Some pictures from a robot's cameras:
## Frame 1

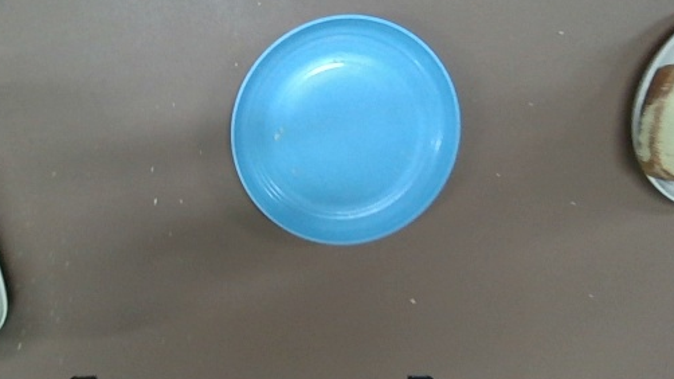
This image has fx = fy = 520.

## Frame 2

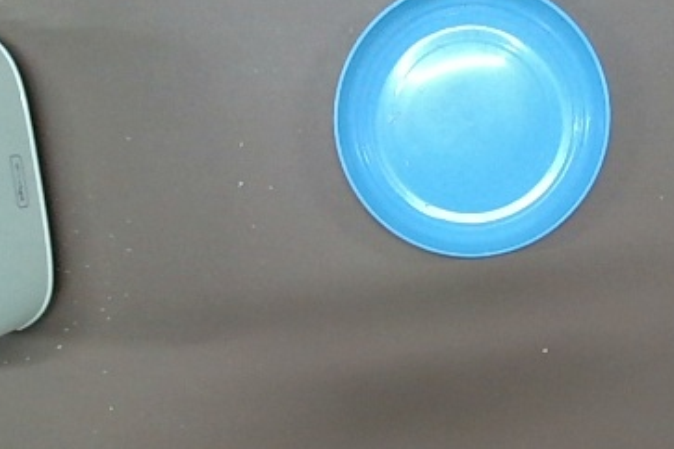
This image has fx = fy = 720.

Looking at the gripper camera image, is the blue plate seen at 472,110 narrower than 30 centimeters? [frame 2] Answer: Yes.
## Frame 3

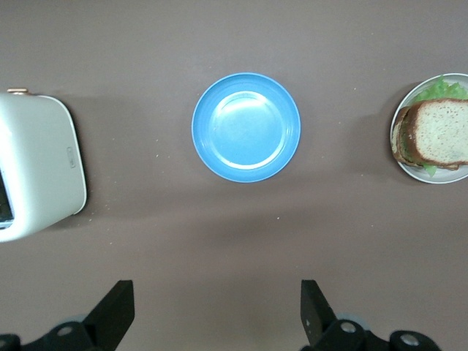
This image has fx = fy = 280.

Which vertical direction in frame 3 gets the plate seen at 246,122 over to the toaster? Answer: down
